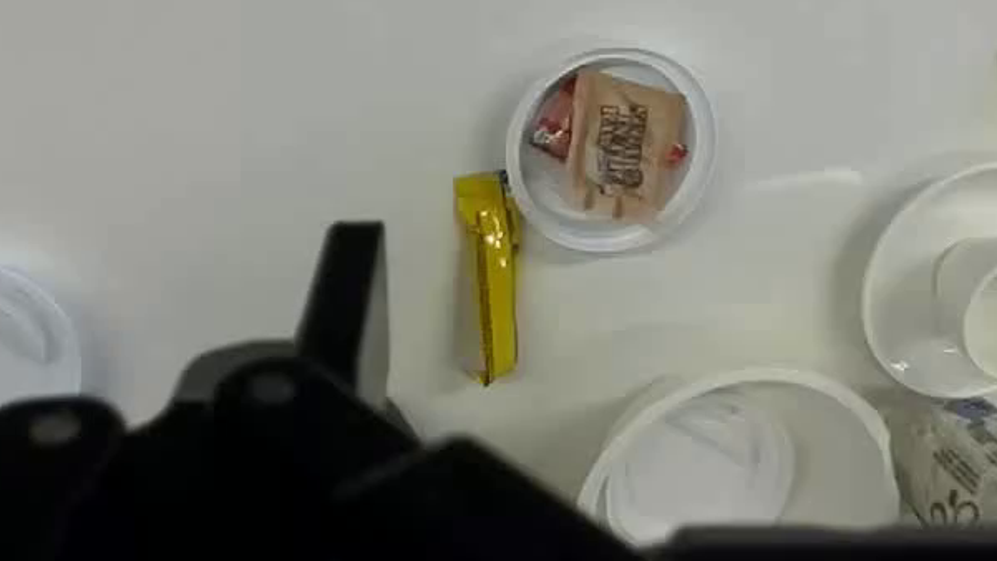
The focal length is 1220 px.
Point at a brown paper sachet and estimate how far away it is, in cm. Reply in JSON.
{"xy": [627, 146], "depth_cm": 50.9}
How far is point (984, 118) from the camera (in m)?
0.562
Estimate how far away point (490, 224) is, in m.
0.517
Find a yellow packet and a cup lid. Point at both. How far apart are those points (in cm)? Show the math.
Yellow packet: pixel (493, 284), depth ~ 52.3 cm
Cup lid: pixel (546, 196), depth ~ 53.3 cm
Offset in the image plane ~ 4.4 cm
Depth offset = 53.3 - 52.3 = 1.0 cm
Straight-line distance = sqrt(offset in the image plane**2 + depth offset**2) = sqrt(4.4**2 + 1.0**2) = 4.5 cm
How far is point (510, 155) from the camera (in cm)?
51.9
